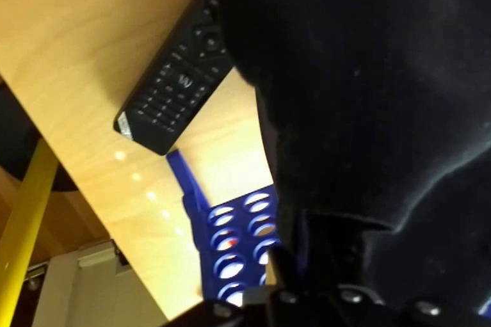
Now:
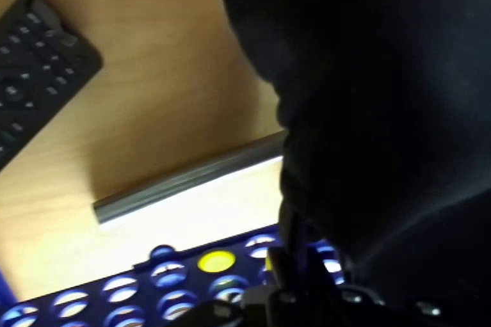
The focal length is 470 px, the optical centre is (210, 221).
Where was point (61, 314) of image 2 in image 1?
[251, 210]
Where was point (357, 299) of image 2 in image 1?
on the gripper
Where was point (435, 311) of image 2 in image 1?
on the gripper
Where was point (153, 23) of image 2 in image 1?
out of view
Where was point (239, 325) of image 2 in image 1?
on the gripper
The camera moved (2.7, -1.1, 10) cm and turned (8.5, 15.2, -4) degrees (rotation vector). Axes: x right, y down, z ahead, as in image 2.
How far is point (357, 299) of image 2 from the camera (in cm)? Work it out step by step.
Match in image 1: it moves with the camera, so can't triangulate
Estimated depth ≈ 12.7 cm
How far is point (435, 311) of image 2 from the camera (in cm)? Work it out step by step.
Match in image 1: it moves with the camera, so can't triangulate
Estimated depth ≈ 11.8 cm
